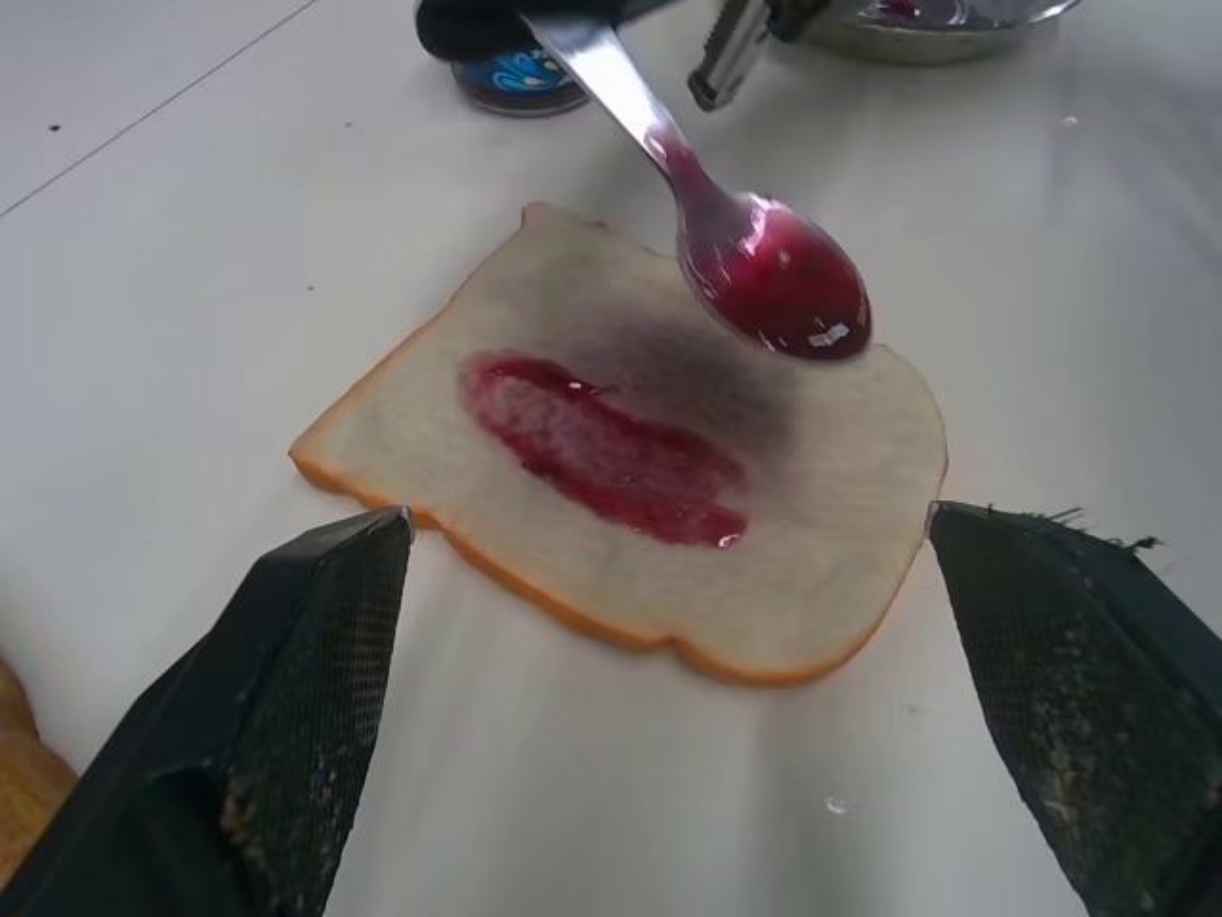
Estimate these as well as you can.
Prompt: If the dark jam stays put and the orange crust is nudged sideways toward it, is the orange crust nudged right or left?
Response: Right.

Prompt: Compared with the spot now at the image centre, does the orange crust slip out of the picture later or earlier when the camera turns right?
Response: Earlier.

